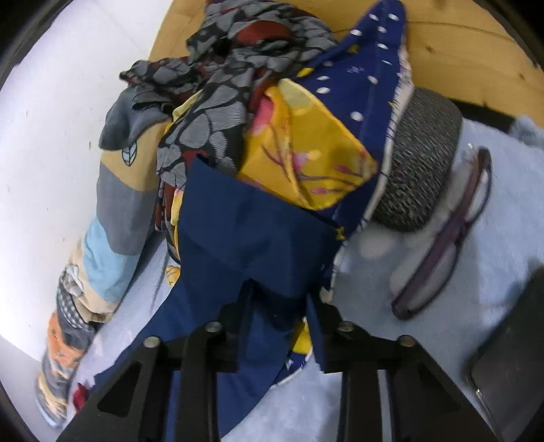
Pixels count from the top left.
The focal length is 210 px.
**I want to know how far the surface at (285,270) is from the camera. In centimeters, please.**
~10.0 cm

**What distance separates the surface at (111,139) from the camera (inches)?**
~7.6 in

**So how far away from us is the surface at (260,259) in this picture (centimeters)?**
~10.4 cm

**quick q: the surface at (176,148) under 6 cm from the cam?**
No

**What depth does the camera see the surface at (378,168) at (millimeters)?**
~94 mm

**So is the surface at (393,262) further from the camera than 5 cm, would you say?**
Yes

